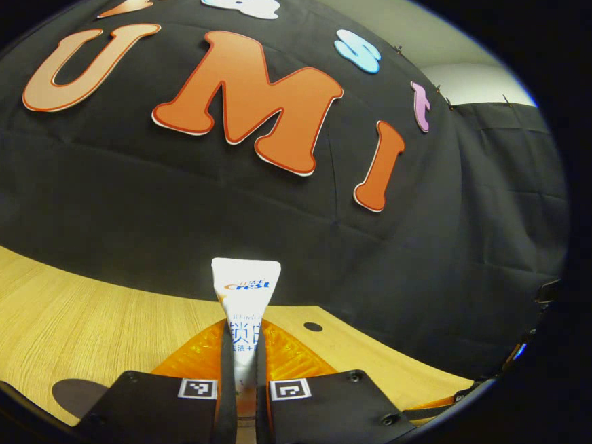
<question>How far is point (275, 130) from where the picture was taken, in m? Digits only.</question>
<answer>0.448</answer>
<question>Estimate depth: point (222, 367). Measure in m. Digits only.</question>
<answer>0.073</answer>
<question>Depth to point (186, 317), please. Measure in m. Digits only.</question>
<answer>0.393</answer>
<question>Point (275, 94) — depth, in m? Digits only.</question>
<answer>0.417</answer>
<question>Tell me the distance from the viewpoint to point (75, 120). Measure in m. Digits only.</question>
<answer>0.203</answer>
<question>What's the camera depth reading for point (378, 239), in m? Digits only.</question>
<answer>0.790</answer>
